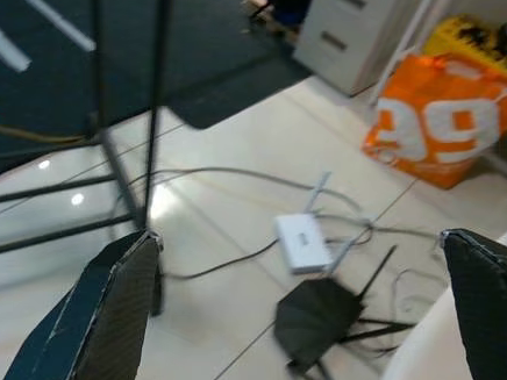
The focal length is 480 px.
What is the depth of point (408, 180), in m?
1.362
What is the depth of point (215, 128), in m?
1.319
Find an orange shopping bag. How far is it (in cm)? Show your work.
Location: (445, 106)
Edge pixels: (420, 176), (473, 61)
Size in the image = √((473 - 420)² + (176 - 61)²) = 127 px
Actual size ≈ 33.9 cm
Distance from the camera = focal length · actual size / size in the image = 480 · 33.9 / 127 = 128.1 cm
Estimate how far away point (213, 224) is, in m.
1.102
